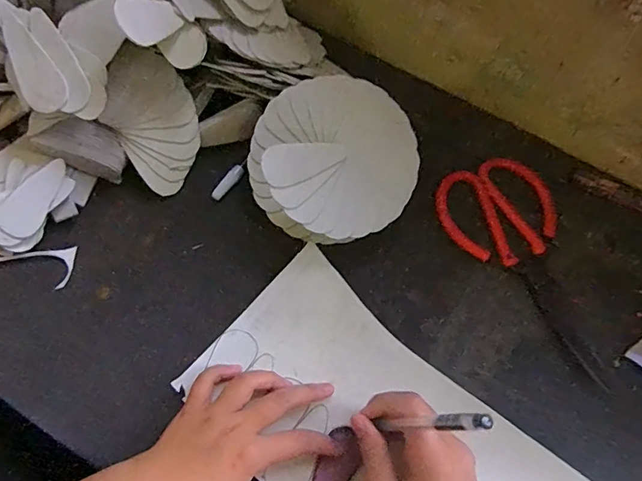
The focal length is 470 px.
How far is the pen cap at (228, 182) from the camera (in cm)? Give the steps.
Opposite edges: (244, 163), (213, 200)
True span across the view ≈ 4.3 cm
Span in pixels = √((244 − 213)² + (200 − 163)²) = 48 px
Depth = focal length × true span ÷ span in pixels = 470 × 4.3 ÷ 48 = 42.1 cm
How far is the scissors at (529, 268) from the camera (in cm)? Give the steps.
Opposite edges: (434, 199), (602, 368)
True span across the view ≈ 20.3 cm
Span in pixels = √((602 − 434)² + (368 − 199)²) = 238 px
Depth = focal length × true span ÷ span in pixels = 470 × 20.3 ÷ 238 = 40.1 cm
